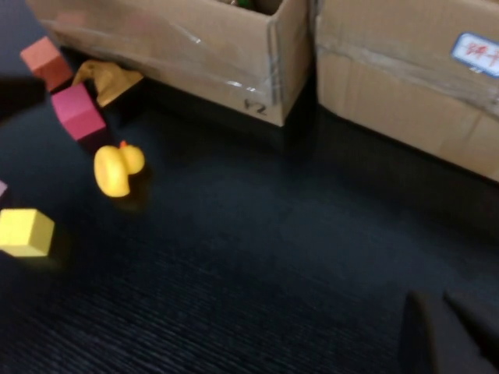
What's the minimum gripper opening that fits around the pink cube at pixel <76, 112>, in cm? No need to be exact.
4 centimetres
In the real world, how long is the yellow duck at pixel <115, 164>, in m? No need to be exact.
0.05 metres
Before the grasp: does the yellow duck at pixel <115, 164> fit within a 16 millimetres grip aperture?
no
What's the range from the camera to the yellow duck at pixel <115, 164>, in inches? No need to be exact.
18 inches
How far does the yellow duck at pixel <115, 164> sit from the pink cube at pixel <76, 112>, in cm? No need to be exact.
9 centimetres
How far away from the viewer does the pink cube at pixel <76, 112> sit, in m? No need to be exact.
0.50 metres
